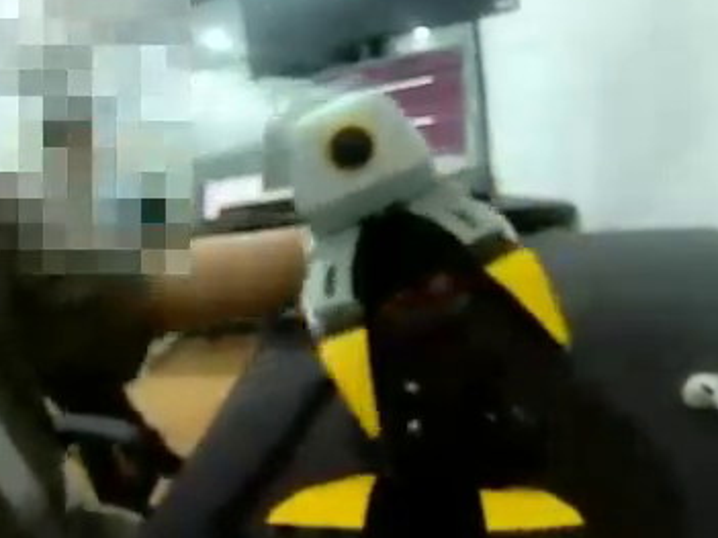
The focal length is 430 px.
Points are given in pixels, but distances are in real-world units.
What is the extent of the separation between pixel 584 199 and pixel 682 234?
2.231ft

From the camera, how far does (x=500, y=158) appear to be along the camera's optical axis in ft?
6.84

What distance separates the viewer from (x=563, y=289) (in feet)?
1.15

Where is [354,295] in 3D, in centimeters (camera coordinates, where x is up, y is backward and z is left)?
(-1.2, -19.3, 0.2)

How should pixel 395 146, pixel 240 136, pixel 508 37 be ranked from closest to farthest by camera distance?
pixel 395 146, pixel 508 37, pixel 240 136

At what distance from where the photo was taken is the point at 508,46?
1669mm

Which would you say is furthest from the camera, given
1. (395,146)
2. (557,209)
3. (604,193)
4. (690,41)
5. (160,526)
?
(557,209)

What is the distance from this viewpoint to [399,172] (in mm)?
217

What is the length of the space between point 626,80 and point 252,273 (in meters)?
0.98

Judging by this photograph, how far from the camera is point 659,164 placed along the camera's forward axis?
0.77 metres

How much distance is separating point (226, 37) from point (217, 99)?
16.20 inches

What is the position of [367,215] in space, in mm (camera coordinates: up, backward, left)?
(29, -234, -4)

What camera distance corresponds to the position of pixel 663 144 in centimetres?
73.8

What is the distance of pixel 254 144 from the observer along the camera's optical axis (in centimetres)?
251.7

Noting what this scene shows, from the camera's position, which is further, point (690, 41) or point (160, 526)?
point (690, 41)

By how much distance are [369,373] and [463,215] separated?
95mm

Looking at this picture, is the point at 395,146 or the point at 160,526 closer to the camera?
the point at 160,526

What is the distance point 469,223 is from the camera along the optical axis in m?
0.20

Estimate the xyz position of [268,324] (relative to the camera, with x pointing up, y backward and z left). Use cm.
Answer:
(-4.6, -36.1, 7.7)

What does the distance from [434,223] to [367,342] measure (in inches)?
2.98

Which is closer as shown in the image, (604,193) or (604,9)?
(604,9)

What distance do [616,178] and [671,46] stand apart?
1.412ft

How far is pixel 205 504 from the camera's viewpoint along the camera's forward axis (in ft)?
0.46
